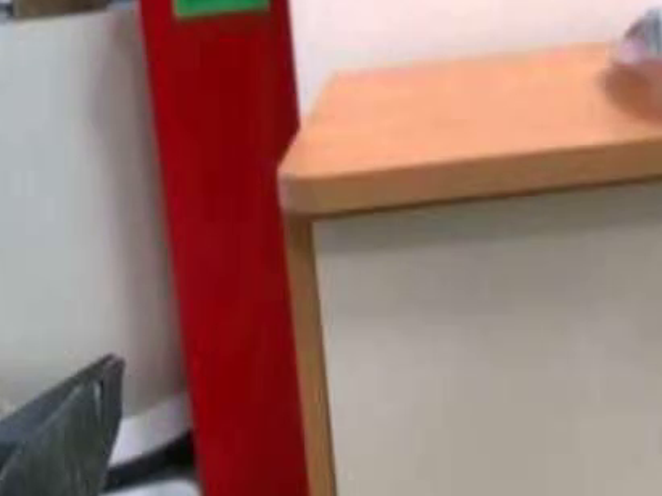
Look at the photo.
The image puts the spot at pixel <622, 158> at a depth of 31.5 cm.
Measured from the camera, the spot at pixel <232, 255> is 87.2 cm away.
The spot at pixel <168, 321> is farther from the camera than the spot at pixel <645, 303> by 70.5 cm.
